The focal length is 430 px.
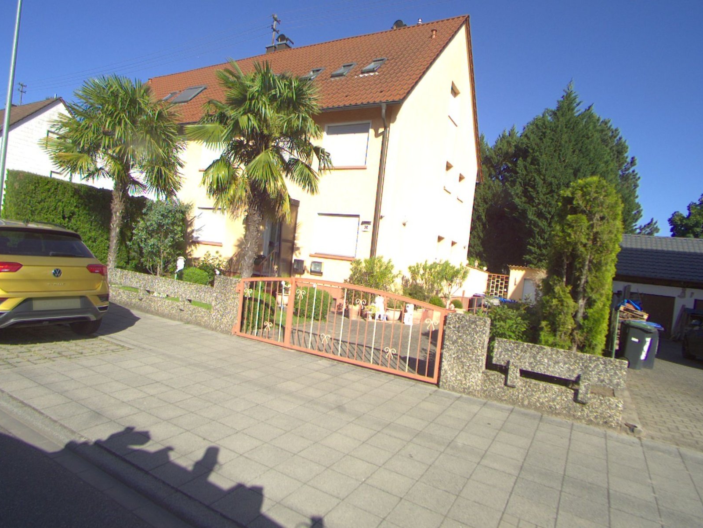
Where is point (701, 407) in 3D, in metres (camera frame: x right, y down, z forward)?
(4.96, 1.96, 6.38)

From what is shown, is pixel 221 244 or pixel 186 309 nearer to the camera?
pixel 186 309

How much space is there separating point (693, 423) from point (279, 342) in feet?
18.2

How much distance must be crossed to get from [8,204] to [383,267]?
408 inches

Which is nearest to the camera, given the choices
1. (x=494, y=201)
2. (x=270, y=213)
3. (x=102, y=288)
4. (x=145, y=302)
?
(x=102, y=288)

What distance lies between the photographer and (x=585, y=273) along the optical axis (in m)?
5.10

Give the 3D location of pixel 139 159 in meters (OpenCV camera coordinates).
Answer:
(-5.43, -2.57, 10.87)

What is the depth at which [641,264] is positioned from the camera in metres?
22.1

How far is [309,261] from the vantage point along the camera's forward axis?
45.6ft

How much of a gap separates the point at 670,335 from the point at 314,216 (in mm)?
18016

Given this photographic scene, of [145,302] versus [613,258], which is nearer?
[613,258]

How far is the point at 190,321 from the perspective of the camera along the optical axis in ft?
25.7

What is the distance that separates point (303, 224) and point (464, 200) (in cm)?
799

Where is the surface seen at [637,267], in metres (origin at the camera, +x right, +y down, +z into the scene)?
(13.91, 0.18, 21.94)

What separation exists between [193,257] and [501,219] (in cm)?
3045

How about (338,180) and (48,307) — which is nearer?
(48,307)

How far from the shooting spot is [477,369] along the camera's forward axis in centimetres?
534

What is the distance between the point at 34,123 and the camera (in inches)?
1171

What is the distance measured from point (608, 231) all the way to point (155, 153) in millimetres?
10458

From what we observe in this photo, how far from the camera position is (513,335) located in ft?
18.3

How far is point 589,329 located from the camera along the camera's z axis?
5048 millimetres

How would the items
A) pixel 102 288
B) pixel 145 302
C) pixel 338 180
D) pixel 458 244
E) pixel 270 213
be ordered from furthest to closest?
pixel 458 244
pixel 338 180
pixel 270 213
pixel 145 302
pixel 102 288

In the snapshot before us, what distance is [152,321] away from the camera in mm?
7765
